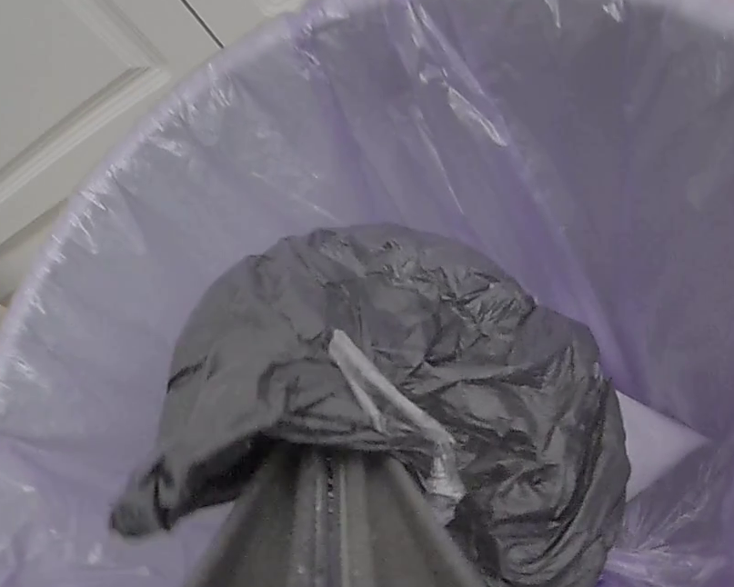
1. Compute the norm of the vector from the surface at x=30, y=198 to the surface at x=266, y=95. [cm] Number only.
45.8
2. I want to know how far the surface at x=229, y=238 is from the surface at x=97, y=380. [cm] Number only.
6.5
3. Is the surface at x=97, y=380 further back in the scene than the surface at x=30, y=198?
No.
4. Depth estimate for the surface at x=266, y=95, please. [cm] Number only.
13.1
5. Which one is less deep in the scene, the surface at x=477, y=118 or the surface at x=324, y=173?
surface at x=477, y=118
